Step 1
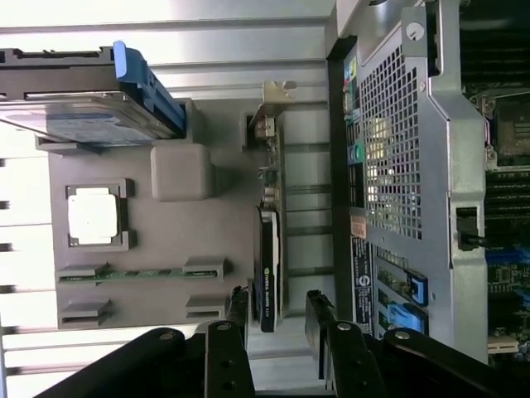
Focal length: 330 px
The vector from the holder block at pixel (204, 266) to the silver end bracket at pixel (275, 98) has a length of 16.2 centimetres.
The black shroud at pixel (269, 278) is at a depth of 23.3 centimetres.
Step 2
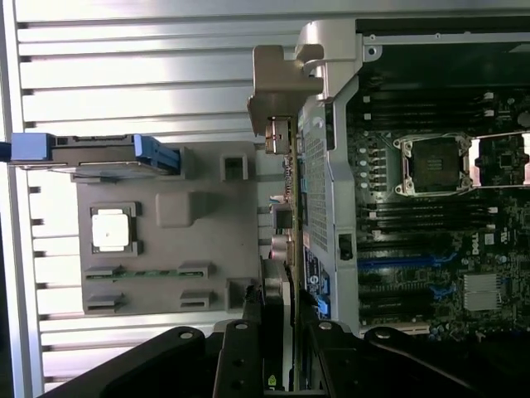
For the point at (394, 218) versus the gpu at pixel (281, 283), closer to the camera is the gpu at pixel (281, 283).
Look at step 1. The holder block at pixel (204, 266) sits 28.4 centimetres from the camera.
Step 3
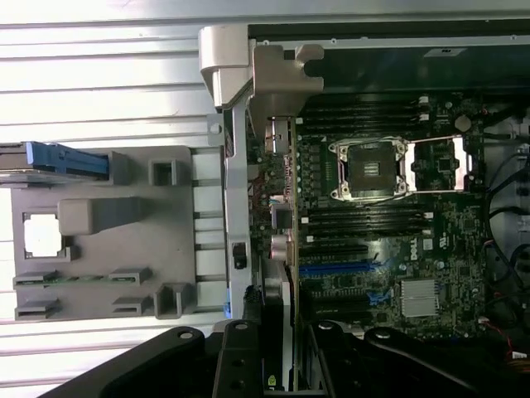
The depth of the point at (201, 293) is 41.2 centimetres.
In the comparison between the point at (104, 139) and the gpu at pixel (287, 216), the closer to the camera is the gpu at pixel (287, 216).
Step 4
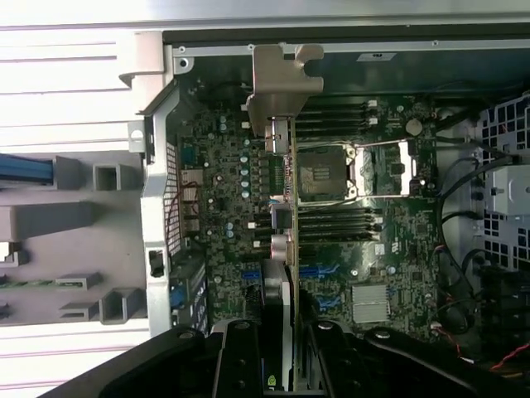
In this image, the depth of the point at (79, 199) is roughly 39.6 centimetres.
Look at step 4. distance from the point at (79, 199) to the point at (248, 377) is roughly 39.2 centimetres
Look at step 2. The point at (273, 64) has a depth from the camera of 12.1 centimetres.
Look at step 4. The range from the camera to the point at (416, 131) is 38.6 centimetres.
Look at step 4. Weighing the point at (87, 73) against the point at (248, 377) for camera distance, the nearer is the point at (248, 377).
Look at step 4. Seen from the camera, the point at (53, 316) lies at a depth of 39.9 centimetres.
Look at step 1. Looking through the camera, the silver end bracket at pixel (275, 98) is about 18.5 centimetres away.
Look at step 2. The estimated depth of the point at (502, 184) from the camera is 40.0 centimetres.
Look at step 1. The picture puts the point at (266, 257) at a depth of 23.1 centimetres.
